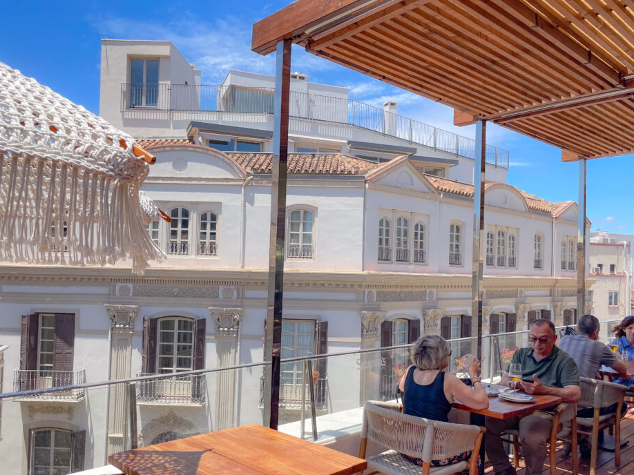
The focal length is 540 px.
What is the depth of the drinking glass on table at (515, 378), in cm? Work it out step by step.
Edge pixels: (515, 362), (515, 391)
Real size ~ 24.7 cm
Size in the image = 391 - 362 = 29 px
Distance from the camera = focal length * real size / size in the image = 540 * 24.7 / 29 = 459.9 cm
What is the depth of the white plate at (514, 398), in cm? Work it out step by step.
Edge pixels: (498, 394), (535, 401)
Real size ~ 26.1 cm
Size in the image = sqrt((535 - 498)**2 + (401 - 394)**2) = 38 px
Distance from the camera = focal length * real size / size in the image = 540 * 26.1 / 38 = 370.9 cm
